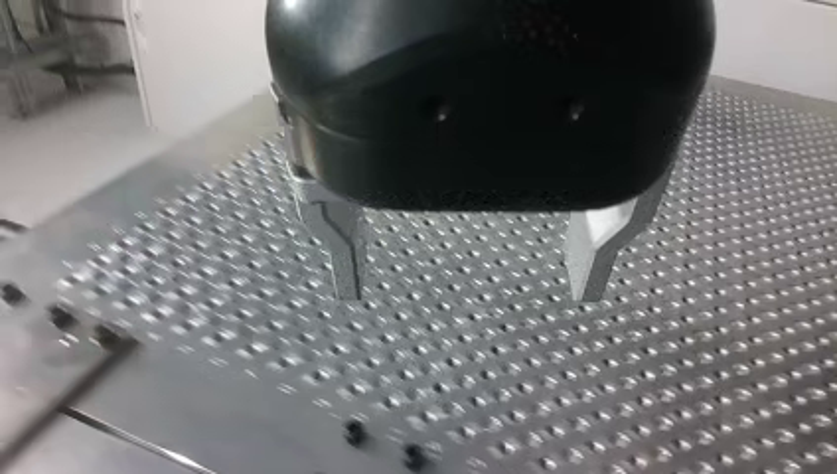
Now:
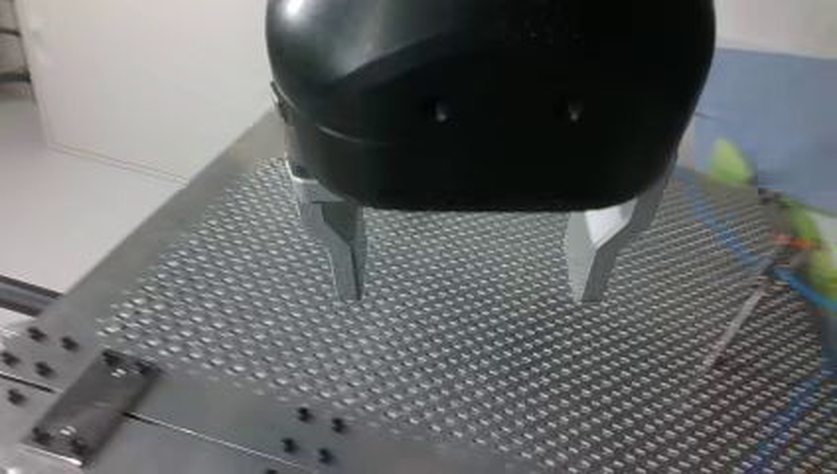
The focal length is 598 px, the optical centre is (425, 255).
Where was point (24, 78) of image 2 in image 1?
[130, 69]
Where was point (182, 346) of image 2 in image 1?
[178, 308]
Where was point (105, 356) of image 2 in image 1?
[56, 314]
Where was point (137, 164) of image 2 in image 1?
hidden
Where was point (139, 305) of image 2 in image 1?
[130, 247]
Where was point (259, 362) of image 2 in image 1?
[291, 338]
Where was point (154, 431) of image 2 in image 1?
[99, 439]
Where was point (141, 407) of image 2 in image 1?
[88, 397]
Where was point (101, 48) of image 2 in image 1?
[197, 27]
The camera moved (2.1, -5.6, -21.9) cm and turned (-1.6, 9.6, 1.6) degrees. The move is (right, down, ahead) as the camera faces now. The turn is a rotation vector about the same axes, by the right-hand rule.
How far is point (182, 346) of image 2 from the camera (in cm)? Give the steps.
In image 1: (178, 308)
Lens distortion: small
Corrected for the turn = (178, 308) rotated by (1.6, -9.6, -1.6) degrees = (53, 304)
Disparity in x = 53 − 182 = -129 px
Pixels from centre = 53 − 425 = -372 px
Depth = (focal length × move right − pixels from centre × move ahead) / disparity = (598 × 2.1 − (-372) × (-21.9)) / (-129) = (1255.8 − 8146.8) / (-129) = -6891 / (-129) = 53.4 cm
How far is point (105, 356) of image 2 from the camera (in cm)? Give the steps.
In image 1: (56, 314)
Lens distortion: small
Corrected for the turn = (56, 314) rotated by (1.6, -9.6, -1.6) degrees = (-97, 317)
Disparity in x = -97 − 105 = -202 px
Pixels from centre = -97 − 425 = -522 px
Depth = (focal length × move right − pixels from centre × move ahead) / disparity = (598 × 2.1 − (-522) × (-21.9)) / (-202) = (1255.8 − 11431.8) / (-202) = -10176 / (-202) = 50.4 cm
